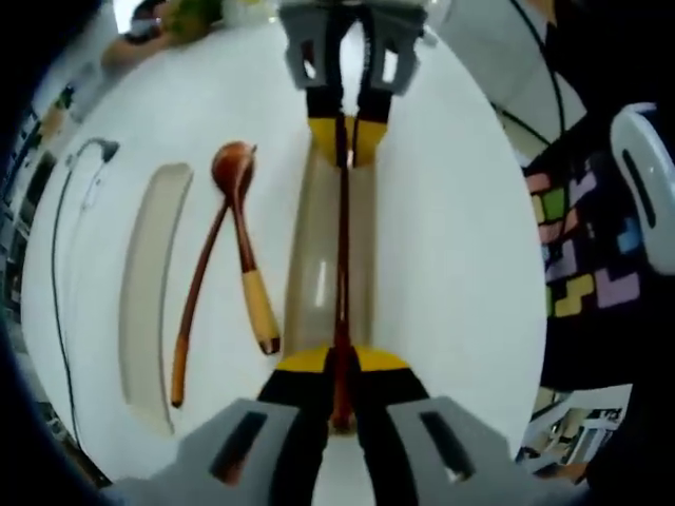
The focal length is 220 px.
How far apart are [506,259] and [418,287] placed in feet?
0.346

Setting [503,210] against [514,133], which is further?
[514,133]

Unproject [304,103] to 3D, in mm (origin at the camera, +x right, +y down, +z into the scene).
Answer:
(-45, -164, 204)

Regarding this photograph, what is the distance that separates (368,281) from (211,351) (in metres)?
0.121

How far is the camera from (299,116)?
196mm

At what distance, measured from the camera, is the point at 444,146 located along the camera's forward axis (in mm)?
207

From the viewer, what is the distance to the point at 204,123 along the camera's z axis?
7.27 inches

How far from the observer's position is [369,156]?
0.152 meters

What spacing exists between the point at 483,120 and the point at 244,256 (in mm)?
365

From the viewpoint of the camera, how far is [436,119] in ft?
0.730

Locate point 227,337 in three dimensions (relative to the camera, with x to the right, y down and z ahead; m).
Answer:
(-0.079, 0.059, 0.127)

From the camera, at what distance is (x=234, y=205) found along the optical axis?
0.493 feet

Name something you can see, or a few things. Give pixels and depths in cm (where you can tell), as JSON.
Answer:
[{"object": "case lid", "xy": [146, 279]}, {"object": "white counter", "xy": [454, 242], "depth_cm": 16.8}, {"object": "long beige cutlery case", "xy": [329, 248], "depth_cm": 15.3}, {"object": "wooden spoon", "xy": [245, 248], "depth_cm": 14.3}]

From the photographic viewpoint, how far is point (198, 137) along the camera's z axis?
0.582ft

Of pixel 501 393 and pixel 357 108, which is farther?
pixel 357 108

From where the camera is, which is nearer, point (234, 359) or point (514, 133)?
point (234, 359)

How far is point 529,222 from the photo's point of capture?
0.192 m

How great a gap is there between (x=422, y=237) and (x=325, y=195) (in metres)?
0.082
